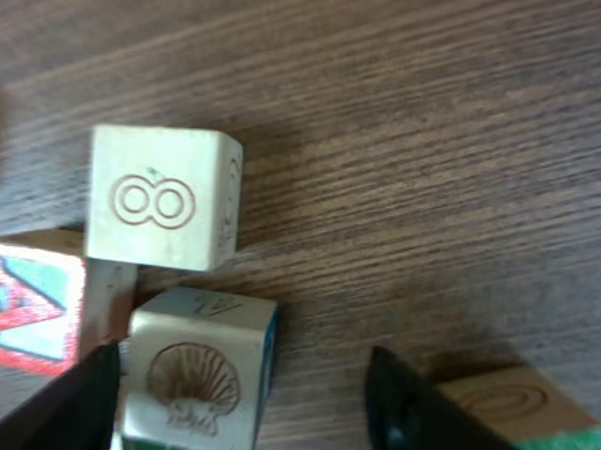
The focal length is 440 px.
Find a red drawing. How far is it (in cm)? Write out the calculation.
Location: (191, 379)
Endpoints: (146, 375), (239, 398)
Apparent span = √((239 − 146)² + (398 − 375)²) = 96 px
True span ≈ 2.2 cm
Distance = focal length × true span ÷ apparent span = 440 × 2.2 ÷ 96 = 10.1 cm
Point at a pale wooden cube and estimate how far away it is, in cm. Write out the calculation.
Location: (164, 169)
Endpoints: (160, 264), (169, 128)
Apparent span = √((169 − 160)² + (264 − 128)²) = 136 px
True span ≈ 3.0 cm
Distance = focal length × true span ÷ apparent span = 440 × 3.0 ÷ 136 = 9.7 cm
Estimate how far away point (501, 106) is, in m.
0.11
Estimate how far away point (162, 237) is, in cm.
9.7
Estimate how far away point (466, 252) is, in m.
0.11
